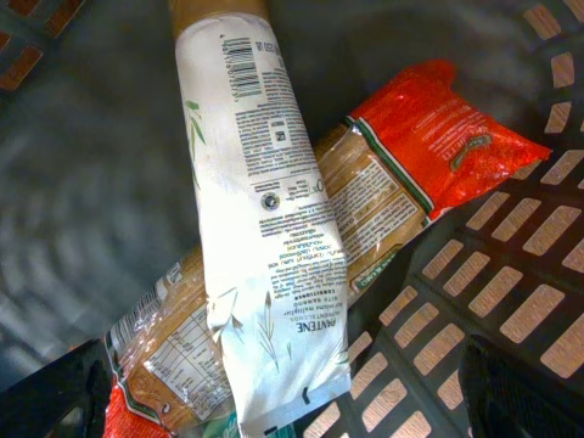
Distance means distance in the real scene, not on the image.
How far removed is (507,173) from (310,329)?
123 millimetres

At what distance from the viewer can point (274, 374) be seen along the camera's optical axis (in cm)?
17.4

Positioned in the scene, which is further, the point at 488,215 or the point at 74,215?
the point at 74,215

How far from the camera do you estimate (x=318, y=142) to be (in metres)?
0.209

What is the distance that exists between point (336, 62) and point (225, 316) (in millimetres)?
153

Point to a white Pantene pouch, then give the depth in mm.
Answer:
(263, 231), 178 mm

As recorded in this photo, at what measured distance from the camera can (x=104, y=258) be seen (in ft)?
0.780

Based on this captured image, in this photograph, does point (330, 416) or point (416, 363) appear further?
point (330, 416)

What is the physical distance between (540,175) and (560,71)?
0.059m

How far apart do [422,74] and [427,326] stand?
0.422ft

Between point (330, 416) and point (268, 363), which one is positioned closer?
point (268, 363)

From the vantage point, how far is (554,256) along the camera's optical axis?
163 mm

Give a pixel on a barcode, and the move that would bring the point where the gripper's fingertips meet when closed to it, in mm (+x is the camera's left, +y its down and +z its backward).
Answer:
[242, 61], offset (20, -103, -78)

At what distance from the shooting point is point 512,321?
0.159 m

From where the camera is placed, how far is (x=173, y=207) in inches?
9.25

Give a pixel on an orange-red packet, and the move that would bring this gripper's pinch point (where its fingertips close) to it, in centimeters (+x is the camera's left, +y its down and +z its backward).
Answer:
(409,158), offset (-5.8, -6.3, -9.5)

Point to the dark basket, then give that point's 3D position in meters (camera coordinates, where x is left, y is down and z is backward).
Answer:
(579, 304), at (-0.104, 0.031, -0.142)

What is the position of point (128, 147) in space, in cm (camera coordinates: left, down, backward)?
(9.5, -4.1, -22.8)

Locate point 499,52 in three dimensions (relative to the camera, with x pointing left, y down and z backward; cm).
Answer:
(-11.8, -9.5, -22.4)

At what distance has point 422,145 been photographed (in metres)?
0.188

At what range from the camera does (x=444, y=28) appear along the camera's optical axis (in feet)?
0.740
